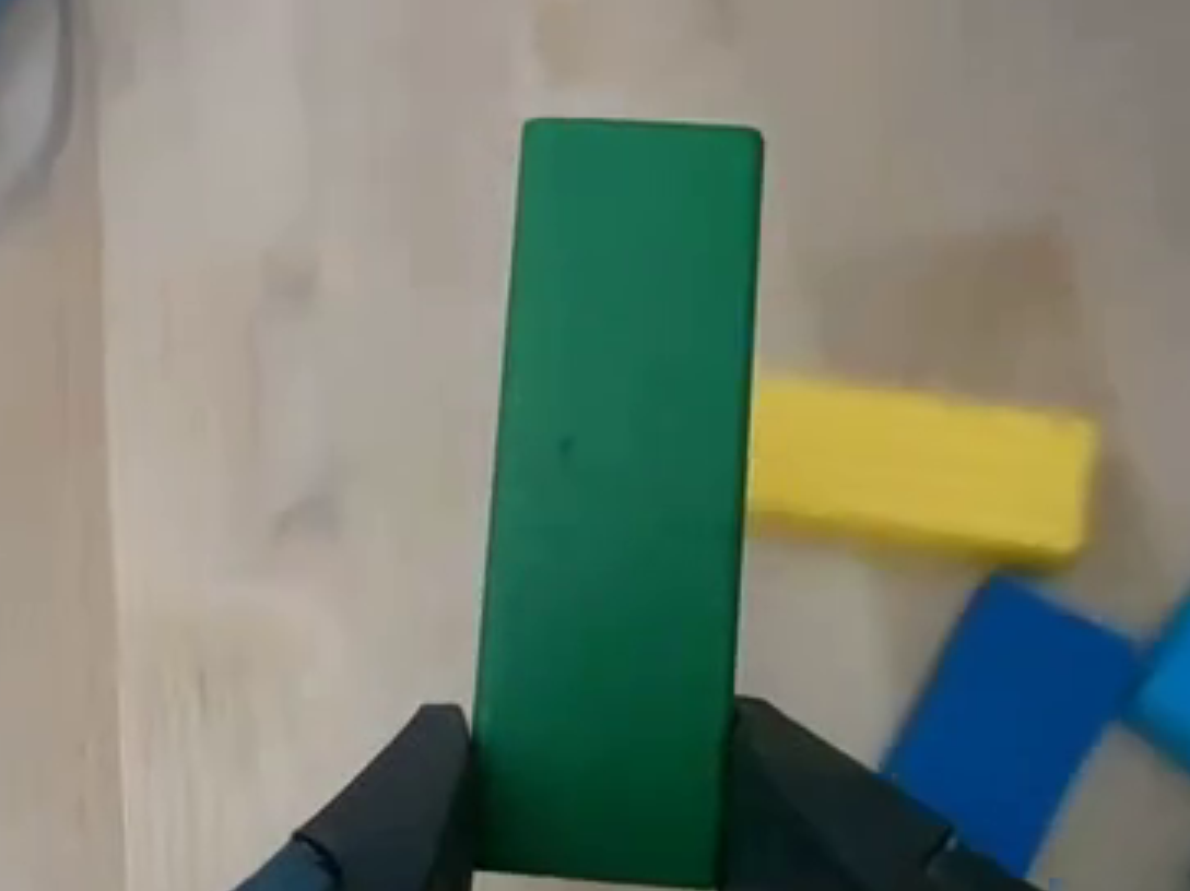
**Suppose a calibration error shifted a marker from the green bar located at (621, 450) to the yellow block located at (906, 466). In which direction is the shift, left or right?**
right

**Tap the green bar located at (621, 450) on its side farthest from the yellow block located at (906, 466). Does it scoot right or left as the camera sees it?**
right

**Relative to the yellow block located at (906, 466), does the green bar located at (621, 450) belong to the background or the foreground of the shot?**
the foreground

